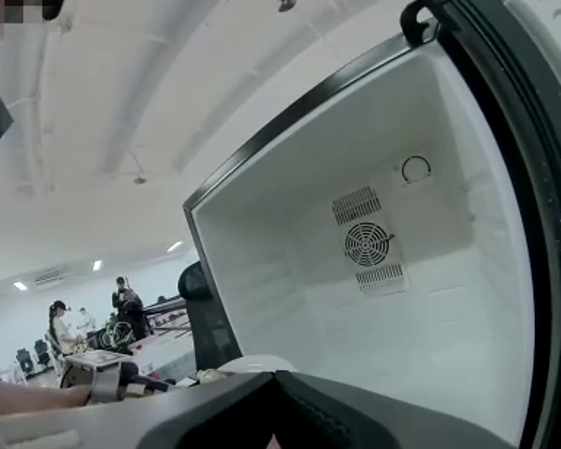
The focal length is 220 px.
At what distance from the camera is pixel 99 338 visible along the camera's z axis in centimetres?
133.8

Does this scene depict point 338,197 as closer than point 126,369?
No

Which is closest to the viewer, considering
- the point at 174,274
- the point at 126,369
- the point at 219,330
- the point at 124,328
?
the point at 126,369

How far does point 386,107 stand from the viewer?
0.23 metres

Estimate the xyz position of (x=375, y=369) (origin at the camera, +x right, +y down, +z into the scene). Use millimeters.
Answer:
(220, 321, 407)

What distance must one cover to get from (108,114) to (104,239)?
2517 millimetres

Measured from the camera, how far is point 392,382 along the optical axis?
362 millimetres

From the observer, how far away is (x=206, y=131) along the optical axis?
3.95 meters

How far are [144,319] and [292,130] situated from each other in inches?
112.96

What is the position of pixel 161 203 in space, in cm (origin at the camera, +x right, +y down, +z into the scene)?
(-253.8, -52.0, 442.8)

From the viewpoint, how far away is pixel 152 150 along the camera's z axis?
3.71m

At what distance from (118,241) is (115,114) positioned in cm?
257.7

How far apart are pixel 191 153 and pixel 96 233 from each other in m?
2.52

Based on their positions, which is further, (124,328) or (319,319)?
(124,328)

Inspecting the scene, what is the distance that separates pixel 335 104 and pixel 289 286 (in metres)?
0.38

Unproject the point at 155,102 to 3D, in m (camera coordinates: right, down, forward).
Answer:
(-1.820, -1.876, 2.923)

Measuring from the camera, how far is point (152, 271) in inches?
189.30

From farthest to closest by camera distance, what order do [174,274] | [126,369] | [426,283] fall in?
[174,274]
[426,283]
[126,369]

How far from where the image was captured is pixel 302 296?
508 millimetres

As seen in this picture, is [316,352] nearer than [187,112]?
Yes

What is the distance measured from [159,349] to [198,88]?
346.8 centimetres

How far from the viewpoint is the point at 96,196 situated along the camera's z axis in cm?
358.0

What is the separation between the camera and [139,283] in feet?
14.80
